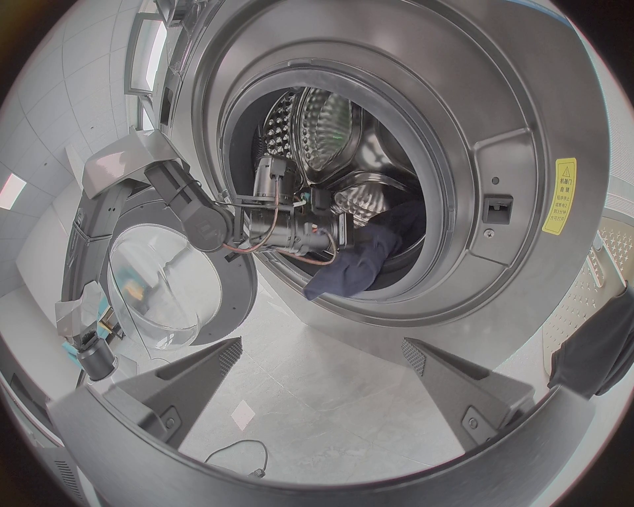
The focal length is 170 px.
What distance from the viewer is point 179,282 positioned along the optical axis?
270 mm

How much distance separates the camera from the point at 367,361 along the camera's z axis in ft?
1.466

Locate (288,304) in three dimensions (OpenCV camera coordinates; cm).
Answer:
(-9.9, 17.8, 56.9)

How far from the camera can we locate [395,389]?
35.3 centimetres

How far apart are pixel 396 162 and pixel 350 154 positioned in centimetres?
11.4

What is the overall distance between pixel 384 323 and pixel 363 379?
10.71 inches

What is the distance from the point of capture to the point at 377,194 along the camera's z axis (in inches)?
17.16

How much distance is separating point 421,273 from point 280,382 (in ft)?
1.909

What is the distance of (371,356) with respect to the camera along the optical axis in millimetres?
452

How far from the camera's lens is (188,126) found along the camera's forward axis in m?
0.197

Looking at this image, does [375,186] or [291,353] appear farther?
[291,353]

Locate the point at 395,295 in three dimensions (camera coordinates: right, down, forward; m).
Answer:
(0.102, 0.056, 0.211)

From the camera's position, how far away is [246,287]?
1.235 ft

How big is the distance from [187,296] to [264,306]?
57.3 centimetres

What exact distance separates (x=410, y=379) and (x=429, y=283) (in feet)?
1.241

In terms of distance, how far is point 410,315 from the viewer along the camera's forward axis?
0.226 m

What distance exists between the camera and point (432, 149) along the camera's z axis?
3.48 inches

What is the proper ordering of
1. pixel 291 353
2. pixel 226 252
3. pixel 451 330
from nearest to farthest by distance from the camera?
pixel 451 330
pixel 226 252
pixel 291 353

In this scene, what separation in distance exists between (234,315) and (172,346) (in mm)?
171

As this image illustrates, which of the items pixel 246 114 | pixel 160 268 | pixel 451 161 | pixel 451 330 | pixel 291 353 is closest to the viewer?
pixel 451 161

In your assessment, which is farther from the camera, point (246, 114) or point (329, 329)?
point (329, 329)

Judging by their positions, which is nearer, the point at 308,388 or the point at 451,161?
the point at 451,161

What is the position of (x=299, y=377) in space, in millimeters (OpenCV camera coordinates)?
(-61, 409, 485)
